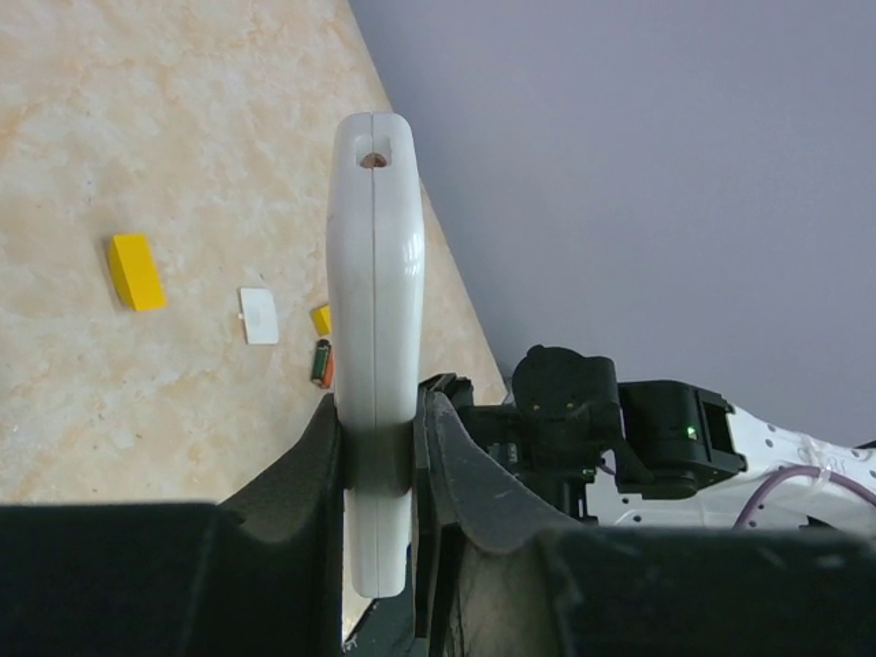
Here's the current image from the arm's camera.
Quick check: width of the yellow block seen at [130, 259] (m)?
about 0.028 meters
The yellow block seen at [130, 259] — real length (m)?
about 0.053 meters
